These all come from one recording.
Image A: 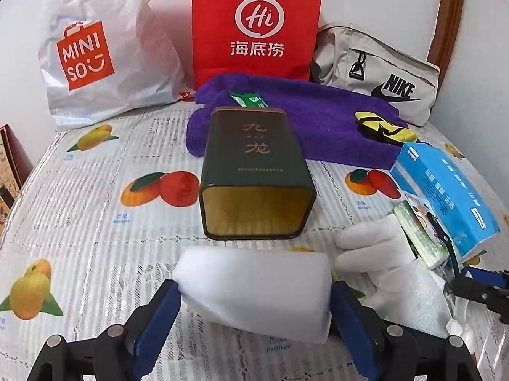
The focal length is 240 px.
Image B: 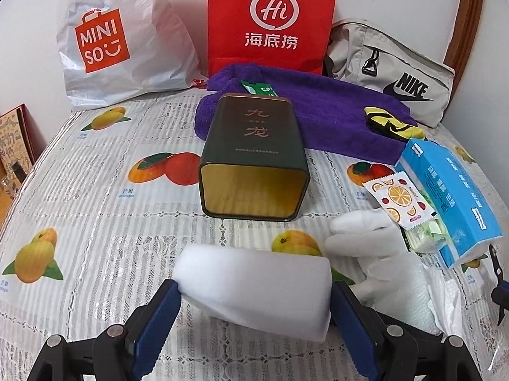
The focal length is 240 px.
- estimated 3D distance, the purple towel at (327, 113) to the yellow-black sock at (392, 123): 11.4 centimetres
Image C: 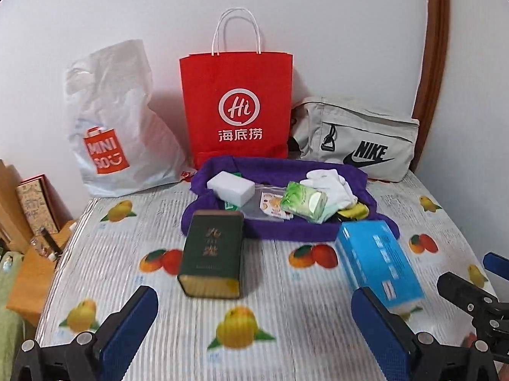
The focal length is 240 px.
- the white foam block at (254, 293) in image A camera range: 10.6 centimetres
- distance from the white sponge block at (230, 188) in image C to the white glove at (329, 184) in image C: 18.6 centimetres
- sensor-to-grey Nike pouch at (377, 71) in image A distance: 35.6 centimetres
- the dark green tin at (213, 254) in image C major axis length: 13.1 centimetres
